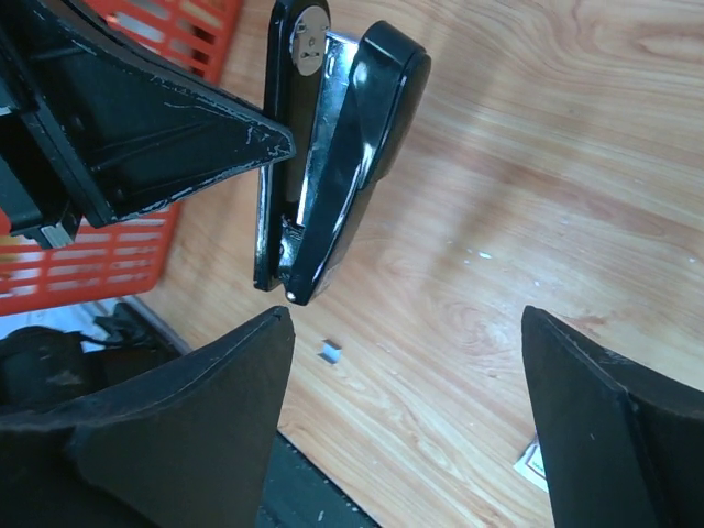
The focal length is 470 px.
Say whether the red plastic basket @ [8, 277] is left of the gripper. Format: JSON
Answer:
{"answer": true}
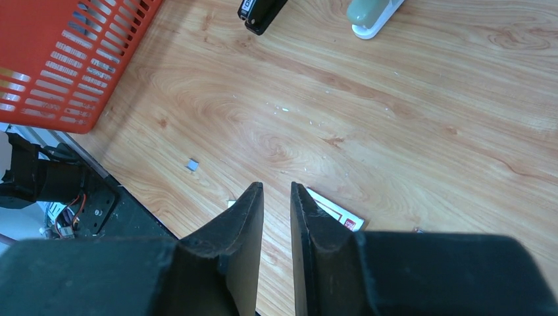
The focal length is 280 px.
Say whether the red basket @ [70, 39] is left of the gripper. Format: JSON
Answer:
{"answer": true}
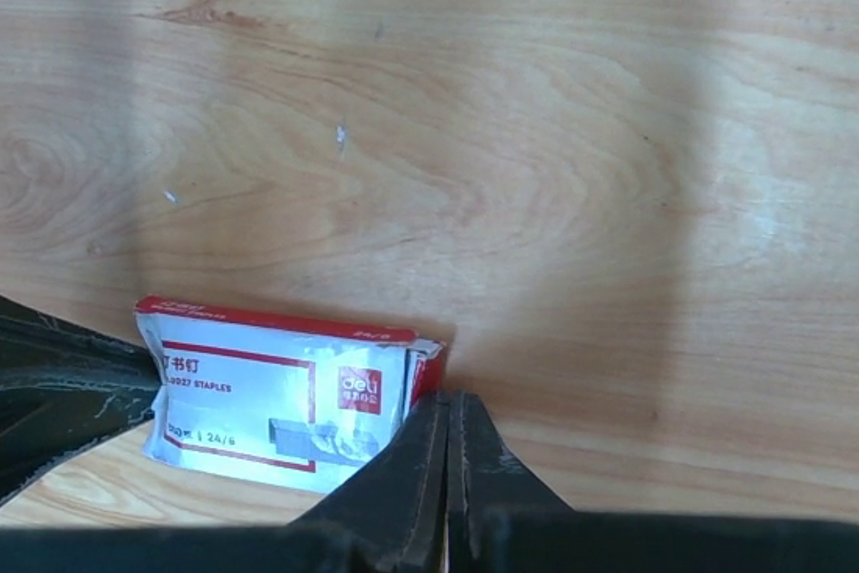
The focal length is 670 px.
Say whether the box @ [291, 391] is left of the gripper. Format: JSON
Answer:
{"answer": true}
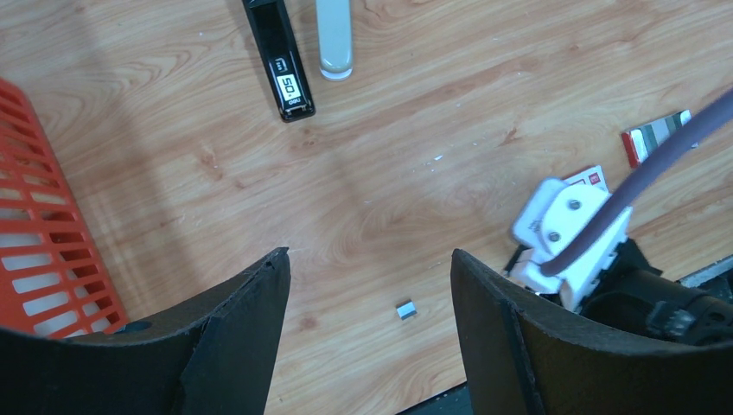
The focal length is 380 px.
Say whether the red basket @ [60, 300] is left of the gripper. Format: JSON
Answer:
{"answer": true}
